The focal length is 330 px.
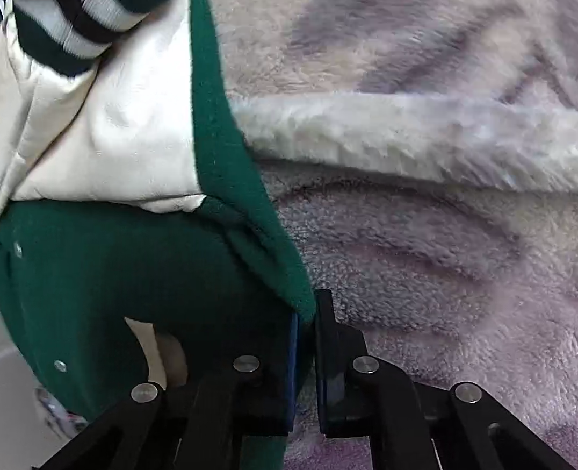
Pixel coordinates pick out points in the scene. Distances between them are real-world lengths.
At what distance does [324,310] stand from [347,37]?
9.6 centimetres

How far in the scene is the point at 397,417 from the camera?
0.058 meters

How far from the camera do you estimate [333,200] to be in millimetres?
123

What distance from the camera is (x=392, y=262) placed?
11.6cm

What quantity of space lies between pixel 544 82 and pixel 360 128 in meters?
0.069

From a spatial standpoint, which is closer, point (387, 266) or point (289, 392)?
point (289, 392)

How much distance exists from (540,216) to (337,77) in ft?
0.288

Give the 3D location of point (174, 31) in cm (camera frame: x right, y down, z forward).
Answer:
(-5.1, -8.7, 11.9)

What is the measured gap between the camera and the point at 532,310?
0.097 metres

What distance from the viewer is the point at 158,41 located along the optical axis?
0.389 ft

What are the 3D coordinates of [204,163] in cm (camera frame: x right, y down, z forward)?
(-3.0, -2.5, 11.5)

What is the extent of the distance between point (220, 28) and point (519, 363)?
188 mm

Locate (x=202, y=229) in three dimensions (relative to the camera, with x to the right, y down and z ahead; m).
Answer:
(-0.033, -0.002, 0.126)

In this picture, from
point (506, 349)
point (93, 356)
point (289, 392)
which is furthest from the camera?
point (93, 356)

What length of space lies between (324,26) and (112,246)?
0.134 meters

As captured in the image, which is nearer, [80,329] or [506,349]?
[506,349]

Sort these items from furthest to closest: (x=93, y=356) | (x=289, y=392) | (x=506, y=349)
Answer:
(x=93, y=356) → (x=506, y=349) → (x=289, y=392)

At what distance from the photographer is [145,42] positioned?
0.388 ft

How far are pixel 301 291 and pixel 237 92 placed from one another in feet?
0.274

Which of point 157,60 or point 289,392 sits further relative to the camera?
point 157,60

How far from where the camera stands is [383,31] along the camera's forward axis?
0.098m

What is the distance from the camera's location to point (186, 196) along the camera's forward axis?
0.122 meters

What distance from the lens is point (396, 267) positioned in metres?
0.116
